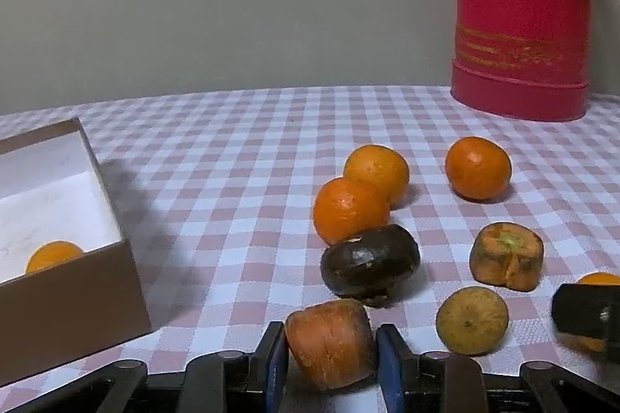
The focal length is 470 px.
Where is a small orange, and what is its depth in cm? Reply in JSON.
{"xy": [345, 209], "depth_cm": 22.4}
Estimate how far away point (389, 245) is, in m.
0.19
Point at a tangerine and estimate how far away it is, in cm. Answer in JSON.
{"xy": [380, 167], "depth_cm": 26.1}
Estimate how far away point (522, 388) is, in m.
0.09
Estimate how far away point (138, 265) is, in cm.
22.9
